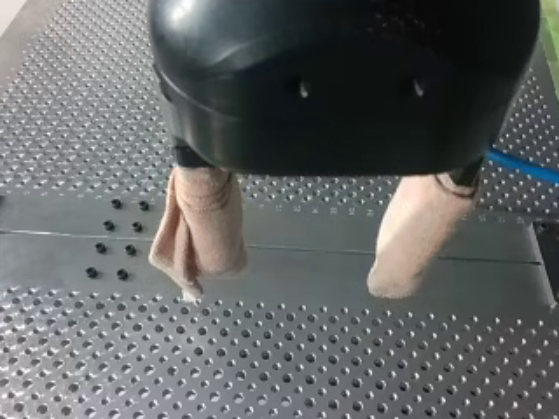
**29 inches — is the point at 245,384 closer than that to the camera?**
yep

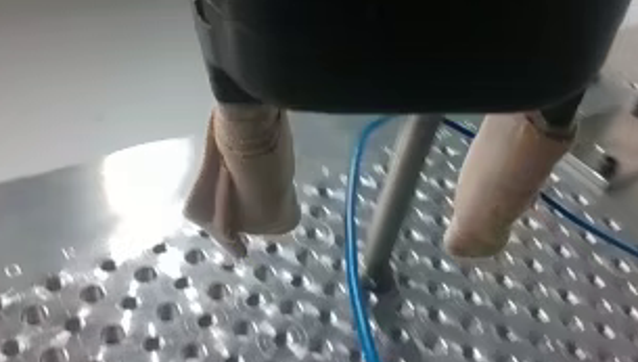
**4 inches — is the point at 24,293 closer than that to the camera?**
nope

